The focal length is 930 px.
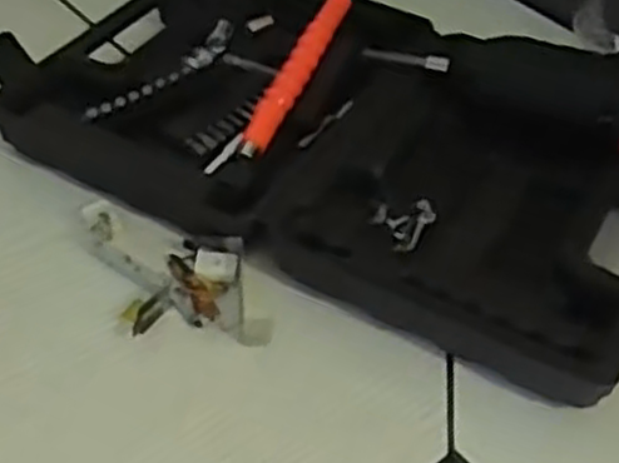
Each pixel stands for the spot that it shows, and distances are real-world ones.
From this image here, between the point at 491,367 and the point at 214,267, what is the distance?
13.5 cm

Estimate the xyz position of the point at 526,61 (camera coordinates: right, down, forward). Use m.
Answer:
(0.115, -0.090, 0.499)

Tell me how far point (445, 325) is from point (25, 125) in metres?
0.242

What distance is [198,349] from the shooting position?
40.8 cm

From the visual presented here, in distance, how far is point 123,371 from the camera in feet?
1.315

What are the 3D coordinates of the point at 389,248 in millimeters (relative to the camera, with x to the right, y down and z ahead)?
(38, 8, 449)

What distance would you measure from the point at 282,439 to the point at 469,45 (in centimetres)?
24.8

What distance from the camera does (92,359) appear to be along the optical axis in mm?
404

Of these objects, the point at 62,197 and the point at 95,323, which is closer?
the point at 95,323

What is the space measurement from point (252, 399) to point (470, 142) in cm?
18.9

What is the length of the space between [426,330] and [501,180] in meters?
0.106

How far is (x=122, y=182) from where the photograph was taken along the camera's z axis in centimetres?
45.0

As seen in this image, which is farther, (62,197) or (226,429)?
(62,197)

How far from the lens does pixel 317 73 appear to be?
52.2 centimetres

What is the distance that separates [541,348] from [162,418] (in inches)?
6.45

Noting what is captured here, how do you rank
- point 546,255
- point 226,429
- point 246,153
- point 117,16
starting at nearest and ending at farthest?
point 226,429, point 546,255, point 246,153, point 117,16

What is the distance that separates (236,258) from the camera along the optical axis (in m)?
0.444

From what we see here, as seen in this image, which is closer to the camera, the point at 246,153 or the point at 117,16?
the point at 246,153

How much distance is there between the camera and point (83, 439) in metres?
0.377

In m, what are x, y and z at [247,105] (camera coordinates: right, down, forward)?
(-0.034, -0.068, 0.505)

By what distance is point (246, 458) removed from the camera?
37.7 cm

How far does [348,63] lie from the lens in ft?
1.732

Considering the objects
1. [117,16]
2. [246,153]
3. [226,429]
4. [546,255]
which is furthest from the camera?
[117,16]
